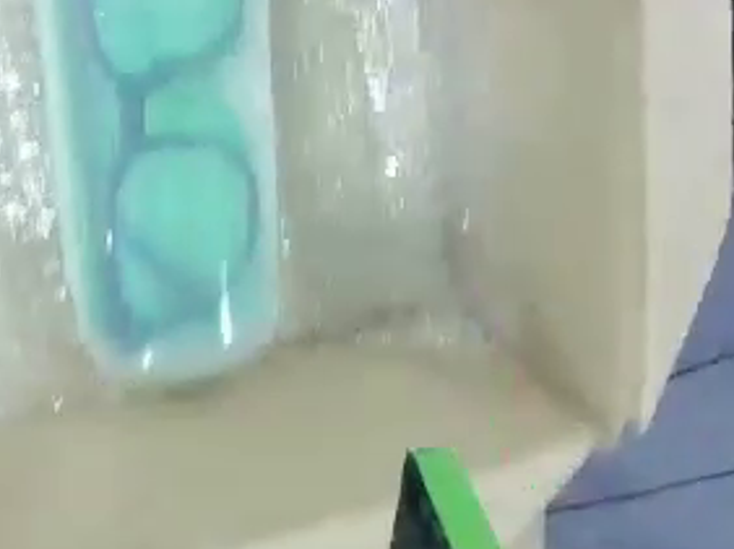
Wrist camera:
the point at (183, 495) camera distance - 24.7 cm
Distance (the case at pixel (154, 165), the point at (290, 467)) - 9.0 cm
range to the point at (305, 537) - 23.5 cm
the case at pixel (154, 165) distance from viewpoint - 24.2 cm
depth reading for the point at (71, 472) - 25.4 cm
the point at (92, 269) distance from viewpoint - 24.8 cm
distance camera to the point at (136, 84) - 23.5 cm
